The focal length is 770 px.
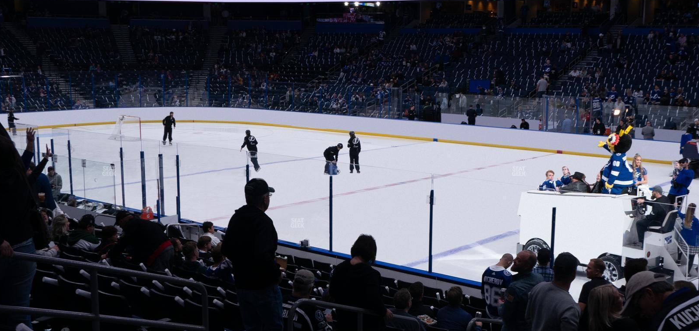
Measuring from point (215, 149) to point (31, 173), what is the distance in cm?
680

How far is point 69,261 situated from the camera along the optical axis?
429 centimetres

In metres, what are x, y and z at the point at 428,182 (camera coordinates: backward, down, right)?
(-13.27, 0.29, 1.38)

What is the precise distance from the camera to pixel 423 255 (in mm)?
12672

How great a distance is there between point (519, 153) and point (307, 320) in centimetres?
2198

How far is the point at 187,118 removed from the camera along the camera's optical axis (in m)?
36.8

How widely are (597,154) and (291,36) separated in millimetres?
25085

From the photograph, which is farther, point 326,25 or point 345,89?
point 326,25

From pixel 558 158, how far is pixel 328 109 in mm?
11993

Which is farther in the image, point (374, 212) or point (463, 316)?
point (374, 212)

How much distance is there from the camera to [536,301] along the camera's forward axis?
4.84 meters

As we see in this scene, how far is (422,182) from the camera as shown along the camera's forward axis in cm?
1295

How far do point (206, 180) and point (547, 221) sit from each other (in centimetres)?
830

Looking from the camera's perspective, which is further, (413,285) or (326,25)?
(326,25)

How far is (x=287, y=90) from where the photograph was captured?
35.6 m

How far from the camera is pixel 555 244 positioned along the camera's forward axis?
1055cm

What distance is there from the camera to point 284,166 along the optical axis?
15070mm

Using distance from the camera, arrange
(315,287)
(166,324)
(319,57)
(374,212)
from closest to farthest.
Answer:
(166,324) → (315,287) → (374,212) → (319,57)

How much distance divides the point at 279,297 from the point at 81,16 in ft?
149

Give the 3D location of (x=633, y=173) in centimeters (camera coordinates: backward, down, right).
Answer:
(-1346, 15, 508)

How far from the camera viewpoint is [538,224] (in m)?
10.9

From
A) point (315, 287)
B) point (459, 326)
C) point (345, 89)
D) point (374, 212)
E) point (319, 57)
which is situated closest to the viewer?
point (459, 326)

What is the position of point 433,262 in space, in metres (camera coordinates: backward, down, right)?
(-12.20, 1.55, 1.35)
